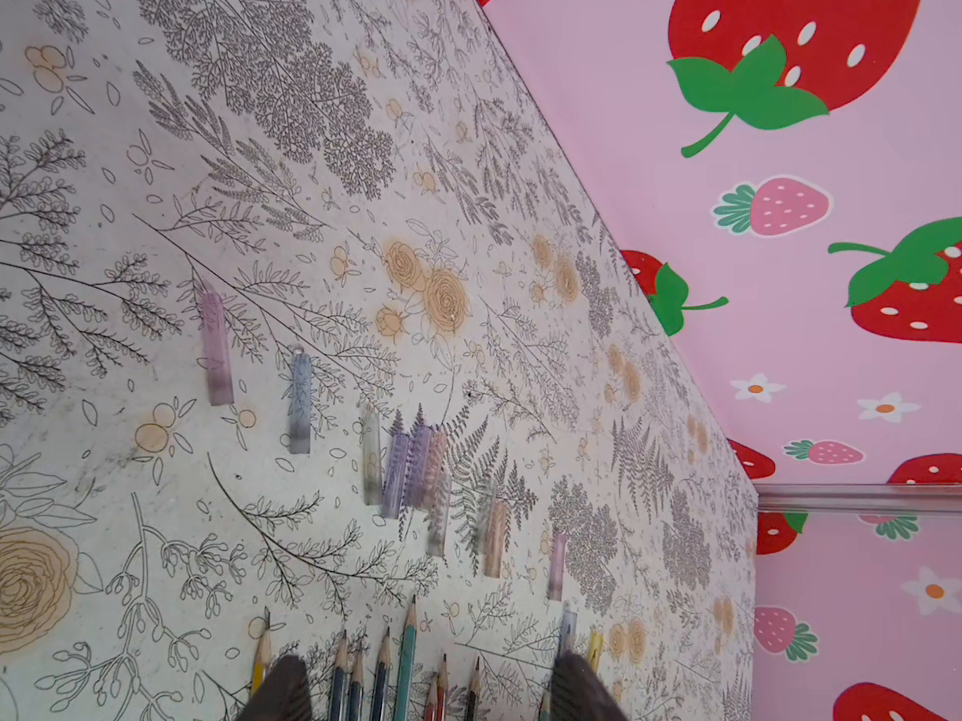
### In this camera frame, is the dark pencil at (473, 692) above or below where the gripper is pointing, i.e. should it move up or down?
Down

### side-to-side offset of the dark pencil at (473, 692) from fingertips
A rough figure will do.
Right 2cm

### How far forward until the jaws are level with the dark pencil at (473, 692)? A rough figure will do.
Around 15cm

